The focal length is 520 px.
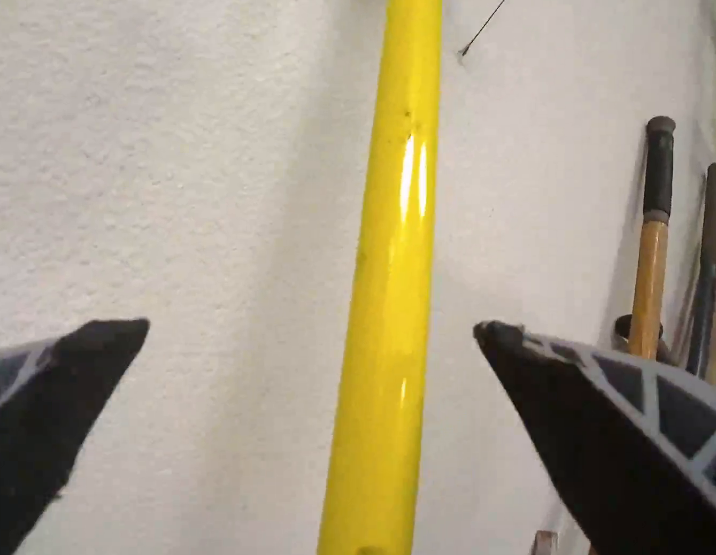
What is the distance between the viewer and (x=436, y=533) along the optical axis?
18.61 inches

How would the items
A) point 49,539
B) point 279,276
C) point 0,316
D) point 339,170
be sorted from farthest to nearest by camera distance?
1. point 339,170
2. point 279,276
3. point 49,539
4. point 0,316

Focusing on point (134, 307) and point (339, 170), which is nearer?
point (134, 307)

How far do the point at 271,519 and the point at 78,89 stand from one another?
288 millimetres

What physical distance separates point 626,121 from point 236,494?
27.49 inches

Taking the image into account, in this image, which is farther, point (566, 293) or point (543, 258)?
point (566, 293)

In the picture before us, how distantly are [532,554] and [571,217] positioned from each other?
385 mm

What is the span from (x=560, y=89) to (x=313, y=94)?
0.36 m

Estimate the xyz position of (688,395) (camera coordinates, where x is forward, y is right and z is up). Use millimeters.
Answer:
(79, 50, -19)

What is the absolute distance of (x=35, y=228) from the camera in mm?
231

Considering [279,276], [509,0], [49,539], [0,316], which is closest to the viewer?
[0,316]

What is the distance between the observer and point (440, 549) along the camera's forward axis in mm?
479

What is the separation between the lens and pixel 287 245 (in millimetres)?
335

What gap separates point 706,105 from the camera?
1.03 m

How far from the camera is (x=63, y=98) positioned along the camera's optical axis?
23.1 cm

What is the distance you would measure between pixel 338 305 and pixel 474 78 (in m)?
0.25

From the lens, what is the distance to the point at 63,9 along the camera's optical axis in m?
0.22

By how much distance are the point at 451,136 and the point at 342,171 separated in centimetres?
13.2

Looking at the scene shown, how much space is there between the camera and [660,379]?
8.3 cm

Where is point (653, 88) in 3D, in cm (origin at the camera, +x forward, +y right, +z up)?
(79.0, 47.8, 29.1)

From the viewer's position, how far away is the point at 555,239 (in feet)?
1.90

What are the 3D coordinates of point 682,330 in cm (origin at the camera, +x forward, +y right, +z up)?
(89.3, 55.8, -9.9)

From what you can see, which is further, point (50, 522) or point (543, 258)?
point (543, 258)
